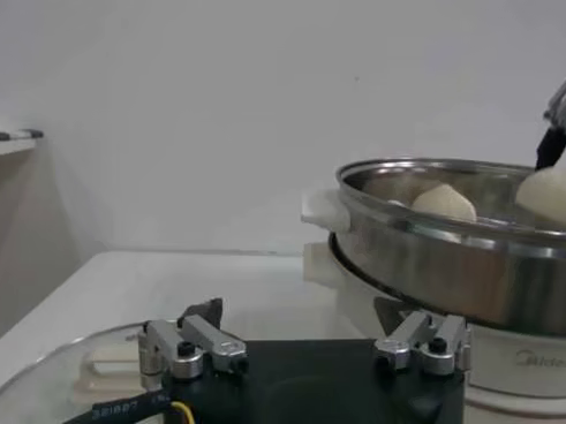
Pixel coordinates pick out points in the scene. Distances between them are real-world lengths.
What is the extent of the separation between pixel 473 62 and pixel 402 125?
0.15 meters

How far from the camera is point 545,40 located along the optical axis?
2.011 feet

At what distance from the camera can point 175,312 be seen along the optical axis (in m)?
0.53

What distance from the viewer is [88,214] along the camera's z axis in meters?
0.70

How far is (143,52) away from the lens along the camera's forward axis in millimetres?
619

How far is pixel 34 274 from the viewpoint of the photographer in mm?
729

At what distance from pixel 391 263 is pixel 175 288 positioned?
0.39m

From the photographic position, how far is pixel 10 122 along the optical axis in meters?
0.65

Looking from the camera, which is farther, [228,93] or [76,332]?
[228,93]

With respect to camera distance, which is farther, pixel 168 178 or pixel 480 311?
pixel 168 178

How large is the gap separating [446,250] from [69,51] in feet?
2.14

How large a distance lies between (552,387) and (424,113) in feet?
1.57

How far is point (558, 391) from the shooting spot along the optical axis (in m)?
0.28

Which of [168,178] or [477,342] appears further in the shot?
[168,178]

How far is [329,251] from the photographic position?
1.263 feet

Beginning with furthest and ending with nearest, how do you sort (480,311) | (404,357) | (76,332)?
(76,332) → (480,311) → (404,357)

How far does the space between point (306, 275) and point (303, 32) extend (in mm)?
423

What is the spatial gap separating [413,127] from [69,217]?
643mm

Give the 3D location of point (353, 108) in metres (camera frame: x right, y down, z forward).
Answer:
(0.119, -0.175, 0.646)

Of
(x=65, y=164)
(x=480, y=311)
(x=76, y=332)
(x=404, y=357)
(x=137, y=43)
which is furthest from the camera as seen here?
(x=65, y=164)

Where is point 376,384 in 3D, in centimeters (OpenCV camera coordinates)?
(3.5, 6.5, 14.2)

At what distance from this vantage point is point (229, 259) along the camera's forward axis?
2.288 ft

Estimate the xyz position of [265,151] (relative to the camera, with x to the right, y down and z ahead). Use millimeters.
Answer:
(-31, -106, 667)
